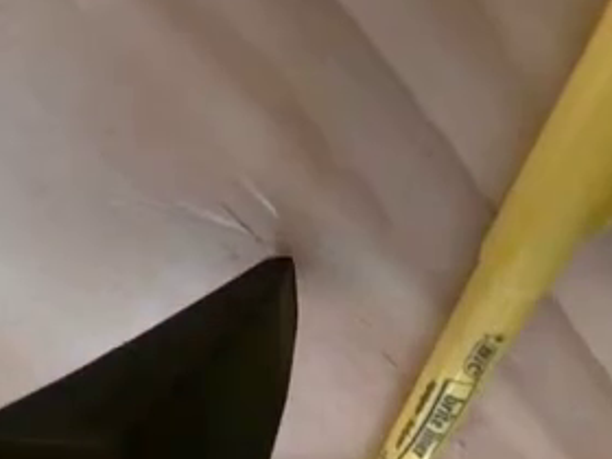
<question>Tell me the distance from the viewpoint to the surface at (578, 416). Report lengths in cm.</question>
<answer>12.0 cm.</answer>
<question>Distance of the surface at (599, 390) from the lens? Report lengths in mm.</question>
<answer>About 115 mm from the camera.</answer>
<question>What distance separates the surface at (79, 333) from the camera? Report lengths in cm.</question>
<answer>About 12.4 cm from the camera.</answer>
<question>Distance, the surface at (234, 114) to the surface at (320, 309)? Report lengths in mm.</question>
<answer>roughly 36 mm</answer>
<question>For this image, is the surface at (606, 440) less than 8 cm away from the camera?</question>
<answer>no</answer>
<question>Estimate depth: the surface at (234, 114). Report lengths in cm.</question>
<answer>That's 9.2 cm.</answer>
